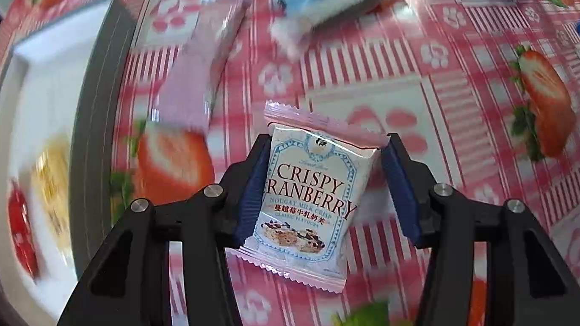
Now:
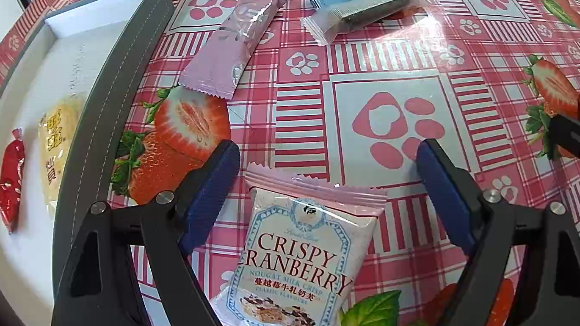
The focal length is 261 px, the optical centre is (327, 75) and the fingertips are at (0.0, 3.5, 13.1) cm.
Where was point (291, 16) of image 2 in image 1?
[258, 20]
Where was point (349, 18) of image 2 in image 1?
[322, 23]
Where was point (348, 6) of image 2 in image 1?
[319, 7]
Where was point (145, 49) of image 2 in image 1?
[114, 76]
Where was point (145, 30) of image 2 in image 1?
[111, 54]
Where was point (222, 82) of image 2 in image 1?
[195, 113]
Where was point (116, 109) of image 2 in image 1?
[99, 148]
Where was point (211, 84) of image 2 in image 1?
[185, 116]
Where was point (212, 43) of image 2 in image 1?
[178, 67]
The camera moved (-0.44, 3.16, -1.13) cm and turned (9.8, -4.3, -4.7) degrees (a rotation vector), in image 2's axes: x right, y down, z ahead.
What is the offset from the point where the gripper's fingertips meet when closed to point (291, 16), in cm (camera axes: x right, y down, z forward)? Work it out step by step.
Same point in image 1: (258, 20)
Lens distortion: small
Without the rotation = (258, 20) rotated by (-9.8, 4.3, 4.7) degrees = (283, 61)
Shift in y = 61 - 16 = 45 px
Pixels from centre = 61 - 75 = -14 px
Depth = (focal length * move down - pixels from centre * move ahead) / shift = (261 * 3.16 - (-14) * (-1.13)) / 45 = (824.76 - 15.82) / 45 = 808.94 / 45 = 18.0 cm
Right of the camera: about -2.6 cm
Down from the camera: about -4.2 cm
Offset = (right, down, depth) - fingertips = (-2.6, -4.2, 18.0) - (0.0, 3.5, 13.1) = (-2.6, -7.7, 4.9) cm
Between the fingers? no
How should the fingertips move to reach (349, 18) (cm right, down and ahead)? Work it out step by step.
Same point in image 1: (322, 23)
Lens distortion: small
Without the rotation = (322, 23) rotated by (-9.8, 4.3, 4.7) degrees = (344, 69)
Shift in y = 69 - 18 = 51 px
Pixels from centre = 69 - 75 = -6 px
Depth = (focal length * move down - pixels from centre * move ahead) / shift = (261 * 3.16 - (-6) * (-1.13)) / 51 = (824.76 - 6.78) / 51 = 817.98 / 51 = 16.0 cm
Right of the camera = (x - centre x) * depth / focal length = (349 - 327) * 16.0 / 261 = 1.3 cm
Down from the camera = (y - centre y) * depth / focal length = (18 - 75) * 16.0 / 261 = -3.5 cm
Offset = (right, down, depth) - fingertips = (1.3, -3.5, 16.0) - (0.0, 3.5, 13.1) = (1.3, -7.0, 2.9) cm
Between the fingers? no
